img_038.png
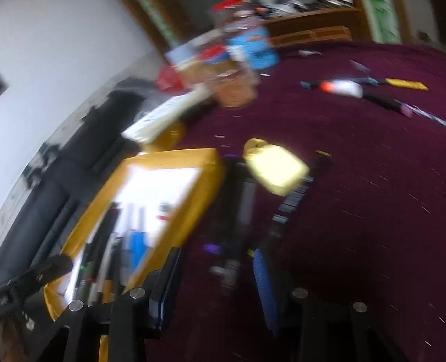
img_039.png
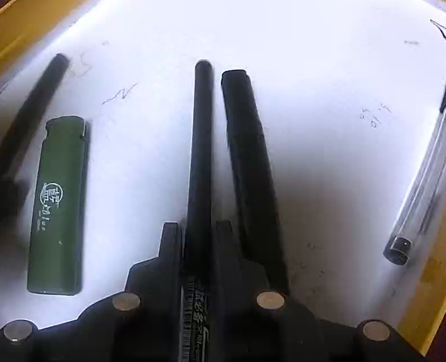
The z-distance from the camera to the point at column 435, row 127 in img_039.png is 5.9 inches.
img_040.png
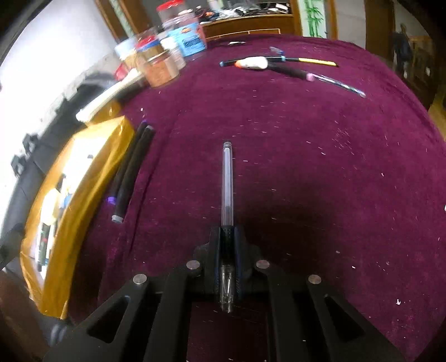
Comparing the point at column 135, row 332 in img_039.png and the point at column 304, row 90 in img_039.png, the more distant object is the point at column 304, row 90 in img_039.png.
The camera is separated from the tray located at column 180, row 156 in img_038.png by 12.5 inches.
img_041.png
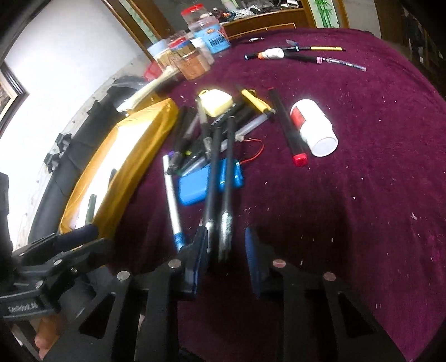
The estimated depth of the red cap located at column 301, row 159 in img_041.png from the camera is 5.5 inches.
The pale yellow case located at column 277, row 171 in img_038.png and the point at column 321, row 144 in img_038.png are 3.2 inches apart.
